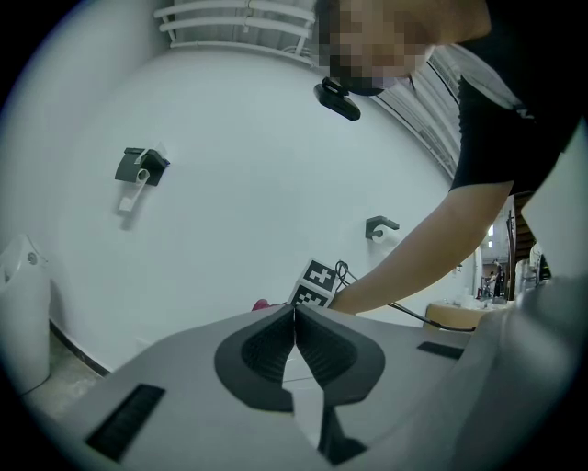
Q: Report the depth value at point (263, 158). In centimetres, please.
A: 55
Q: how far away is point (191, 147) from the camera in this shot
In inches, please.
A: 18
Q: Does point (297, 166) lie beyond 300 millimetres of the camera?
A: Yes
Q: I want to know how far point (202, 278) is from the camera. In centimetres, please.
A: 42
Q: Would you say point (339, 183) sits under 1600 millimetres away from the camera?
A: Yes
